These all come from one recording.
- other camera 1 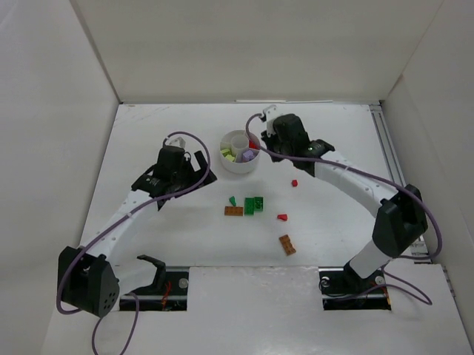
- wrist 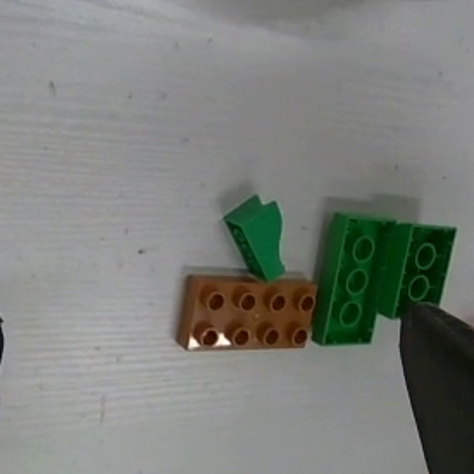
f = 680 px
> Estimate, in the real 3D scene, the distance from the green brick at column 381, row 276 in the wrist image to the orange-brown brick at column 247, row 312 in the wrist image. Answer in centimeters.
Around 7.4 centimeters
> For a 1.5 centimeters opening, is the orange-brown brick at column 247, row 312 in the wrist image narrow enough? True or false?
False
